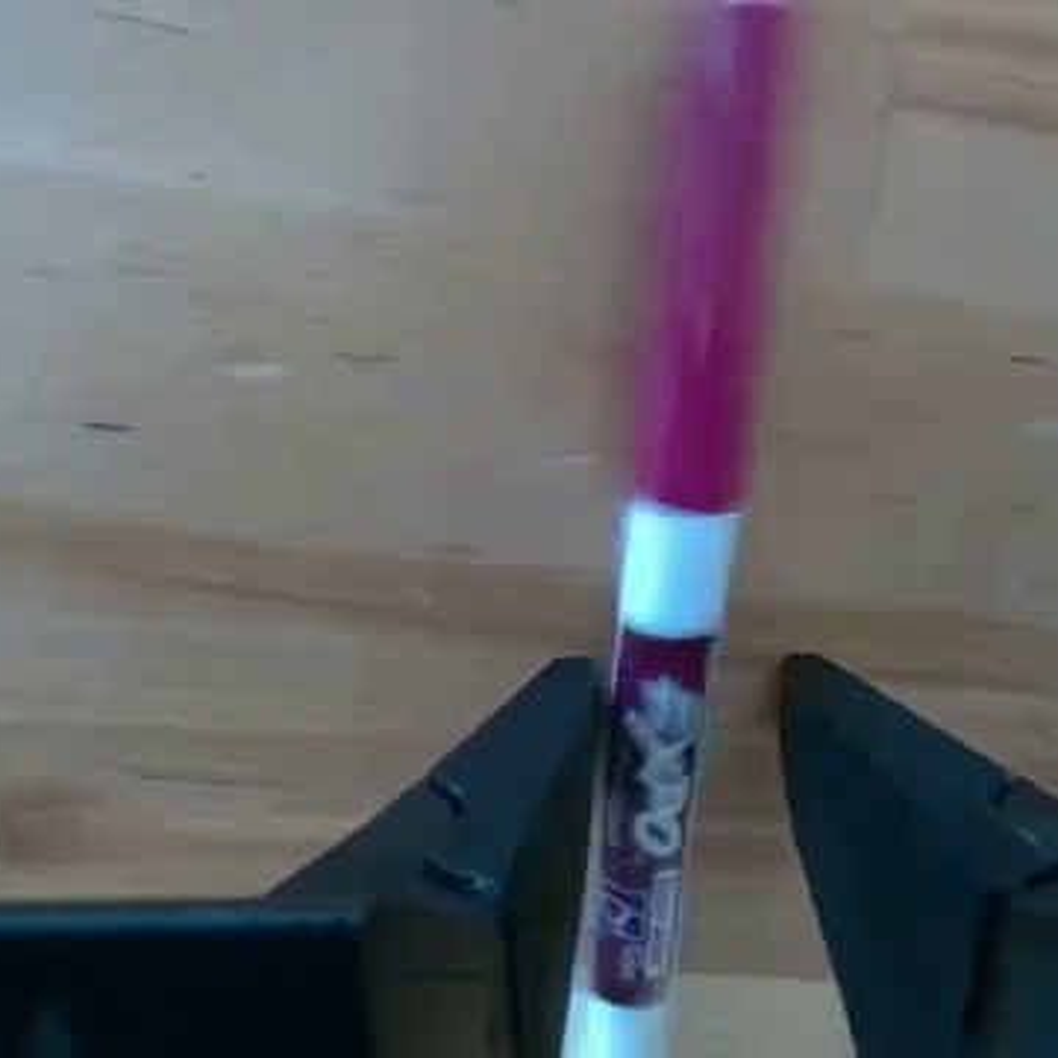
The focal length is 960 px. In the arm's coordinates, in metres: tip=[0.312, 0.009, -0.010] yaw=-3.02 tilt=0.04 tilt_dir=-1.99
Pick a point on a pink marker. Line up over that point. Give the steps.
Pink marker: at (721, 148)
Going straight down, the gripper lands at: (697, 696)
Gap right in the image ≈ 0.000 m
Gap up in the image ≈ 0.057 m
Image right, in the arm's axes = (cos(yaw), sin(yaw)) = (cos(-3.02), sin(-3.02)) = (-0.993, -0.121)
Image up, in the arm's axes = (-sin(yaw), cos(yaw)) = (0.121, -0.993)
Move = gap right × image right + gap up × image up = 0.000 × (-0.993, -0.121) + 0.057 × (0.121, -0.993) = (0.007, -0.057) m
Target = tip + move = (0.312, 0.009) + (0.007, -0.057) = (0.319, -0.048) m
Distance to move = √(0.007² + (-0.057)²) = 0.057 m
Lined up before the move (within 0.02 m)? 0.057 ≥ 0.02, so no
